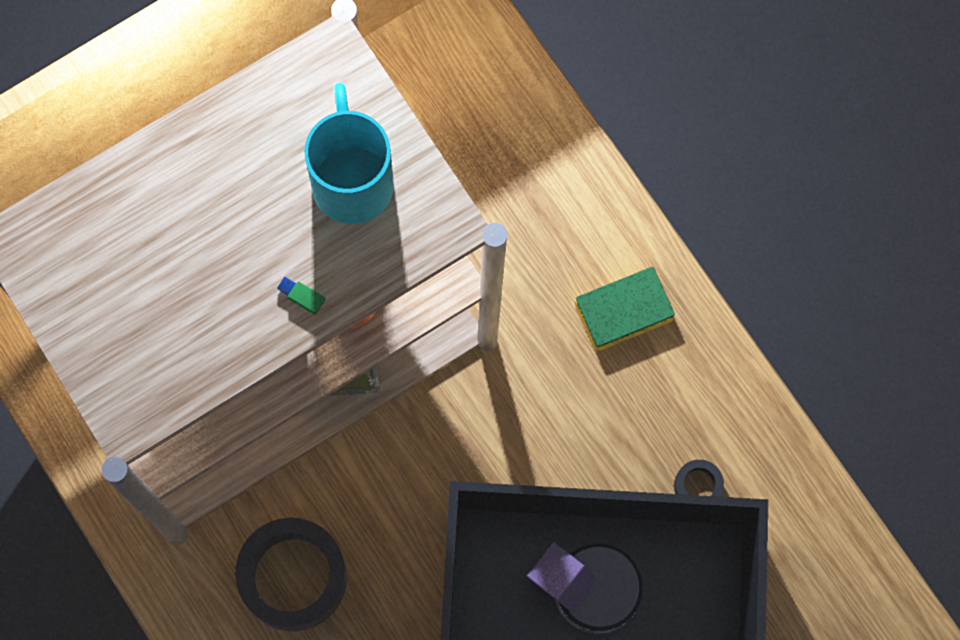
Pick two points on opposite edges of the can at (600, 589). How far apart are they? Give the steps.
Actual size ≈ 8.5 cm
Opposite edges: (587, 631), (615, 547)
Size in the image = sqrt((615 - 587)^2 + (631 - 547)^2) = 89 px
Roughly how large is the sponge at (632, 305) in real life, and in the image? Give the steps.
Actual size ≈ 9.0 cm
Opposite edges: (584, 325), (665, 292)
Size in the image = sqrt((665 - 584)^2 + (325 - 292)^2) = 87 px
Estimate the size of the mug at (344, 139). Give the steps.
Actual size ≈ 11.1 cm
Opposite edges: (334, 91), (363, 222)
Size in the image = sqrt((363 - 334)^2 + (222 - 91)^2) = 134 px
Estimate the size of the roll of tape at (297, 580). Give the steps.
Actual size ≈ 11.0 cm
Opposite edges: (251, 534), (331, 614)
Size in the image = sqrt((331 - 251)^2 + (614 - 534)^2) = 113 px
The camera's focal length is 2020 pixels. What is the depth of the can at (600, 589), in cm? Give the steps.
Depth = focal length * actual size / size in the image = 2020 * 8.5 / 89 = 192.9 cm
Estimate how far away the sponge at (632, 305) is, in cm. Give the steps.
Depth = focal length * actual size / size in the image = 2020 * 9.0 / 87 = 209.0 cm
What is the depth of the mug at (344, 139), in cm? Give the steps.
Depth = focal length * actual size / size in the image = 2020 * 11.1 / 134 = 167.3 cm
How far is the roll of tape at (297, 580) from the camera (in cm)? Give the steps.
Depth = focal length * actual size / size in the image = 2020 * 11.0 / 113 = 196.6 cm
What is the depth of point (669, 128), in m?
2.899
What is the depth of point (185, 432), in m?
1.823
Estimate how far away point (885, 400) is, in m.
2.807
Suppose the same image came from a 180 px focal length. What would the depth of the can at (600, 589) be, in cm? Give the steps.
Depth = focal length * actual size / size in the image = 180 * 8.5 / 89 = 17.2 cm
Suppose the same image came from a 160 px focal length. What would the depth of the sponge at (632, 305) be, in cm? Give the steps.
Depth = focal length * actual size / size in the image = 160 * 9.0 / 87 = 16.6 cm
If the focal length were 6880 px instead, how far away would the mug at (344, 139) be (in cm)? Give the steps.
Depth = focal length * actual size / size in the image = 6880 * 11.1 / 134 = 569.9 cm
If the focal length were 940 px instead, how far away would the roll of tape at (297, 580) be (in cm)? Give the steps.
Depth = focal length * actual size / size in the image = 940 * 11.0 / 113 = 91.5 cm
